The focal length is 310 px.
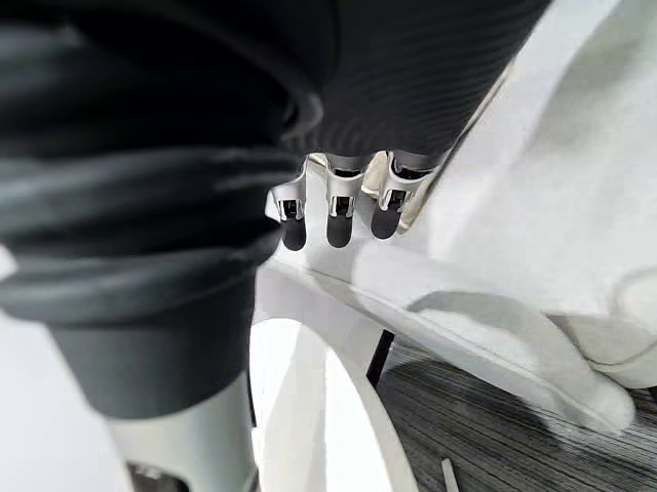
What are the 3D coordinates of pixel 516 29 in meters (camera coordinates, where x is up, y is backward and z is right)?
(0.046, -0.061, 0.040)

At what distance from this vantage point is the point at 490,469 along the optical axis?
616 millimetres

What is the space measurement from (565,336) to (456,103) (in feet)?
0.983

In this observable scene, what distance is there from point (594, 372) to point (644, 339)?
0.049 m

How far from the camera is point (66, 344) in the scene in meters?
0.052

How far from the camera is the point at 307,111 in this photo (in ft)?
0.197

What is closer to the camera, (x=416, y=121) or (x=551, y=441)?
(x=416, y=121)

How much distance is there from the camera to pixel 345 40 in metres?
0.054

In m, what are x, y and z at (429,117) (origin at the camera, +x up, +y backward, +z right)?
(0.037, -0.079, 0.028)

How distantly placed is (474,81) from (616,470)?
70.2 centimetres

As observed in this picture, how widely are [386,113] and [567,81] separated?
43.8cm

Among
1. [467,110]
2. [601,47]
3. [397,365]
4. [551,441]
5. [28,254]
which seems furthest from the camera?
[397,365]

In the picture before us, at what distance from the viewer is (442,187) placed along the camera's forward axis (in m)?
0.462

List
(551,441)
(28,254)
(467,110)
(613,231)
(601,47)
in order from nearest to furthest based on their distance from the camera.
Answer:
(28,254)
(467,110)
(613,231)
(601,47)
(551,441)

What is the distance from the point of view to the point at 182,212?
1.95 inches

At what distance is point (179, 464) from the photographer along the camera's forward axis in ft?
0.213

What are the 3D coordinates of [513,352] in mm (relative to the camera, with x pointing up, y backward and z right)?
(-81, -271, 172)

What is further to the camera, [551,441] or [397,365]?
[397,365]

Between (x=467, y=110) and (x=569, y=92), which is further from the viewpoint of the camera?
(x=569, y=92)

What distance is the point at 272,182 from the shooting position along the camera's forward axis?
0.065m

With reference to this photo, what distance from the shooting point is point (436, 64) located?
0.064 m

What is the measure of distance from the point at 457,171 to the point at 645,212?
0.225 m

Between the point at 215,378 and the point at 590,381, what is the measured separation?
362 millimetres
